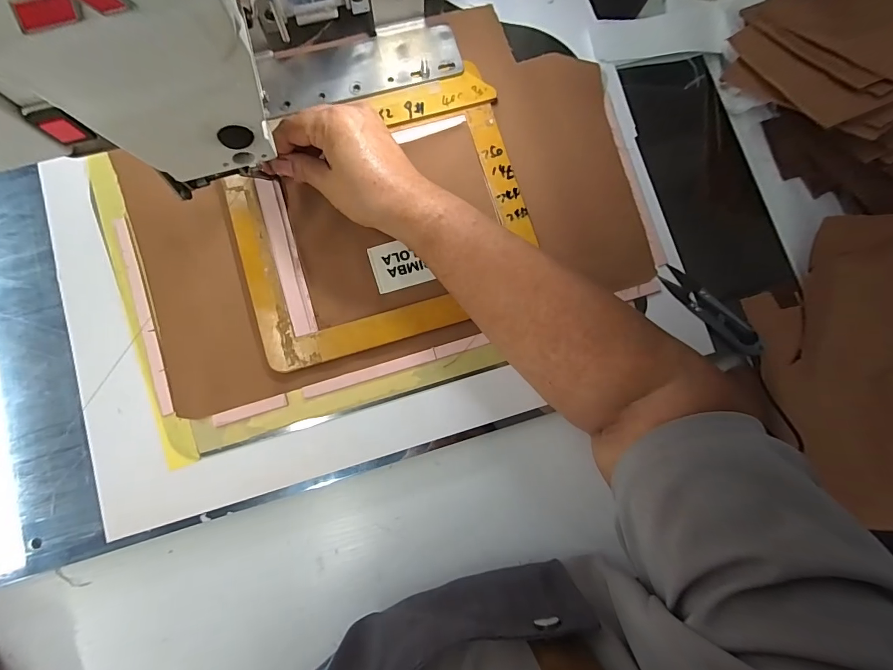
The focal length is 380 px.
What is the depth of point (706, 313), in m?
0.32
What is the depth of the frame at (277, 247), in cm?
32.1
